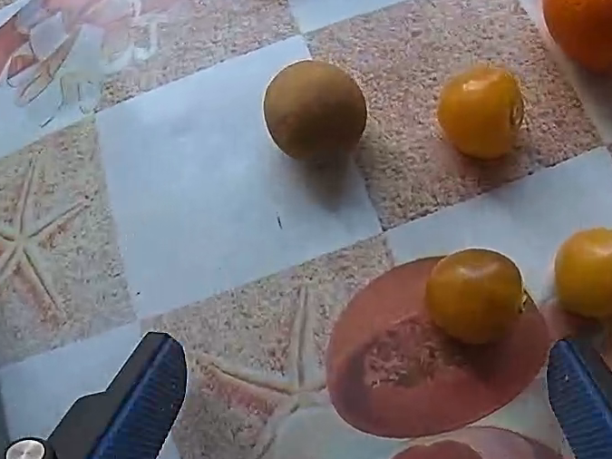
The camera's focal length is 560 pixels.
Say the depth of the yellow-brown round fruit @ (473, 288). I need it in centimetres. Looks like 11.4 cm.
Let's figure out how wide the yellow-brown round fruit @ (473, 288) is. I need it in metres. Somewhere near 0.021 m.
